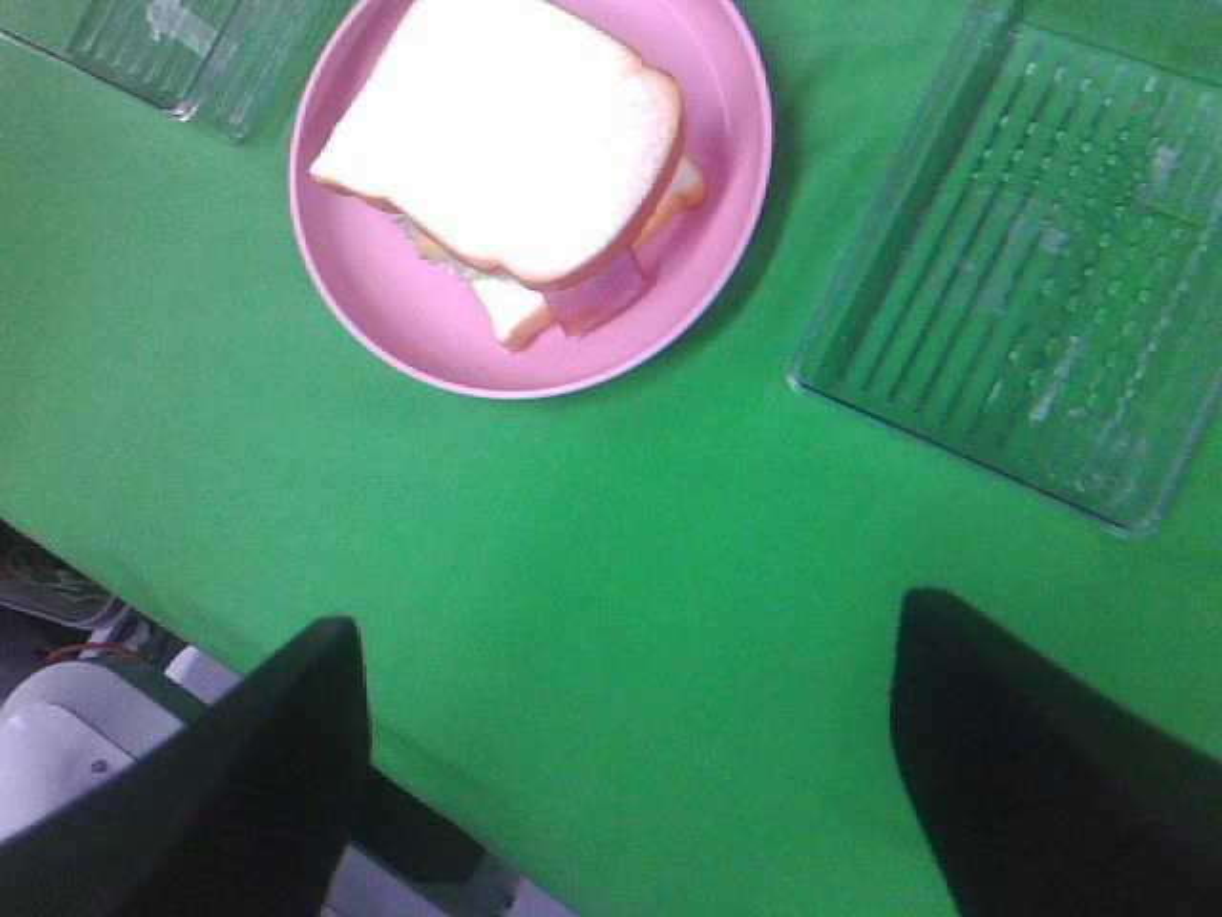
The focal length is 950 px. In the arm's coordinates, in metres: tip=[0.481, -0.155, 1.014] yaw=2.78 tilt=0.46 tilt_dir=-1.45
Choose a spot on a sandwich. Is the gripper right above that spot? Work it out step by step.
Sandwich: pixel (506, 128)
Going straight down, the gripper lands at: (748, 529)
Offset right in the image ≈ -0.093 m
Offset up in the image ≈ 0.158 m
Image right, in the arm's axes = (cos(yaw), sin(yaw)) = (cos(2.78), sin(2.78)) = (-0.935, 0.354)
Image up, in the arm's axes = (-sin(yaw), cos(yaw)) = (-0.354, -0.935)
Move = offset right * image right + offset up * image up = -0.093 * (-0.935, 0.354) + 0.158 * (-0.354, -0.935) = (0.031, -0.181) m
New position = tip + move = (0.481, -0.155) + (0.031, -0.181) = (0.512, -0.336) m
Distance to move = sqrt(0.031^2 + (-0.181)^2) = 0.184 m
Lined up (within 0.02 m)? 0.184 >= 0.02, so no
